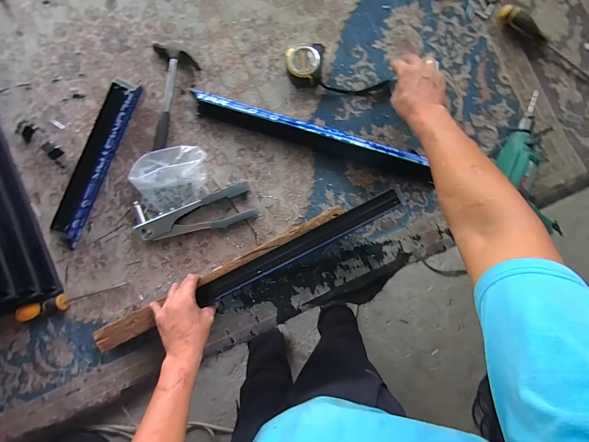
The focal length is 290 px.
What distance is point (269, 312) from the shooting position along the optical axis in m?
0.605

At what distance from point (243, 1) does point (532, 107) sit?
59.9 cm

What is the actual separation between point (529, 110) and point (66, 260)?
0.978 metres

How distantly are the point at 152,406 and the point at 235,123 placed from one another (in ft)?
1.645

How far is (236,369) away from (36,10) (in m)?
1.384

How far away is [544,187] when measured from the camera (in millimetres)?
569

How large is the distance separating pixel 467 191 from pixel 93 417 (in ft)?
6.717

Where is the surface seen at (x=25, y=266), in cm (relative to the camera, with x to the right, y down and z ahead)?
(-53.0, 9.0, 58.1)

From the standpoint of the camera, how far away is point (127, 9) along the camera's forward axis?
2.014 feet

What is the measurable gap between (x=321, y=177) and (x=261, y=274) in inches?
8.92

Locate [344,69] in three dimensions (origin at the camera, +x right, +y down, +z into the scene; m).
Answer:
(0.101, -0.306, 0.596)

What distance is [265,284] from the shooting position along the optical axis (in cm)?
60.6

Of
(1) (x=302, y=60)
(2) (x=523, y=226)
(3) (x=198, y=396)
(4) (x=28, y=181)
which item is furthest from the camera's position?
(3) (x=198, y=396)

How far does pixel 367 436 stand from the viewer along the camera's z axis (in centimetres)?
31.3

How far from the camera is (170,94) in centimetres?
60.9

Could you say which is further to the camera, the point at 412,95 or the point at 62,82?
the point at 62,82

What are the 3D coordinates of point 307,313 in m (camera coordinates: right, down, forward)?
(0.058, 0.414, 1.321)

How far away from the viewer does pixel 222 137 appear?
612mm

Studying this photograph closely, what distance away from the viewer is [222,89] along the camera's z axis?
60.8 cm

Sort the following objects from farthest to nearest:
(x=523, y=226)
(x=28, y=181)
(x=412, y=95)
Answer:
(x=28, y=181)
(x=412, y=95)
(x=523, y=226)

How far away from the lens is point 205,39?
609mm

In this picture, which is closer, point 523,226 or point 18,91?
point 523,226
